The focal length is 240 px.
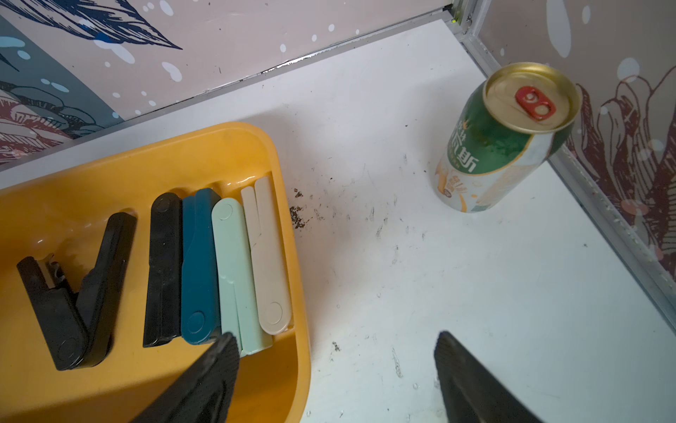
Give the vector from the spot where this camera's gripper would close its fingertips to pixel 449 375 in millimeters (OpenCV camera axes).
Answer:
(39, 4, -12)

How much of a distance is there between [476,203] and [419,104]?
0.146 metres

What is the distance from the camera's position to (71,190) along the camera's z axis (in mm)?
243

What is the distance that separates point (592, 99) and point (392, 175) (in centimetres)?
22.6

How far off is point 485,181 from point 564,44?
0.225 m

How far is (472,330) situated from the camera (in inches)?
8.16

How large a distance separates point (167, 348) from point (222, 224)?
12.1cm

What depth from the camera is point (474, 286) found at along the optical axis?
219 millimetres

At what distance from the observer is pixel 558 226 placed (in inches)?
9.01

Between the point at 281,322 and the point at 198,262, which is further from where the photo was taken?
the point at 198,262

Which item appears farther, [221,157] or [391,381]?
[221,157]

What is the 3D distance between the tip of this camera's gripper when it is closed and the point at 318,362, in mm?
141

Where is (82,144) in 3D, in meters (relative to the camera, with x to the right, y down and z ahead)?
(-0.368, -0.087, 0.344)

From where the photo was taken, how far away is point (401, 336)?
21.2cm

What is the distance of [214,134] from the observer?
22.8 centimetres

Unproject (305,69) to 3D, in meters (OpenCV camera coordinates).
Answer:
(-0.045, -0.189, 0.346)

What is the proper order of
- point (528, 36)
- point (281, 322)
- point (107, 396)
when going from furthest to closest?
1. point (528, 36)
2. point (107, 396)
3. point (281, 322)

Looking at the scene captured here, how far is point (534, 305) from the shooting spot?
0.208m

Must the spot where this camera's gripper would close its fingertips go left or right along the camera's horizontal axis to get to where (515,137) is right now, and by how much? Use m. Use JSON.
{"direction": "right", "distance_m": 0.109}

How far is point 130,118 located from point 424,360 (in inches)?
20.16

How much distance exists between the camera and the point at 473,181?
0.190 meters

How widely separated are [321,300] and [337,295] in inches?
0.62

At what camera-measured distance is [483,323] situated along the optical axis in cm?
20.8

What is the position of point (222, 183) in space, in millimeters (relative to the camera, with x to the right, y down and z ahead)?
(-133, -28, 277)

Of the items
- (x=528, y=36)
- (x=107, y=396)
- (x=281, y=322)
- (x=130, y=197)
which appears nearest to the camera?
(x=281, y=322)

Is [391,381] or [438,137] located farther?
[438,137]

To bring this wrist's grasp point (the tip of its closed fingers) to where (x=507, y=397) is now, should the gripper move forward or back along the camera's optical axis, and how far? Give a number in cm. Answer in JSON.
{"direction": "back", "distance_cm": 3.2}
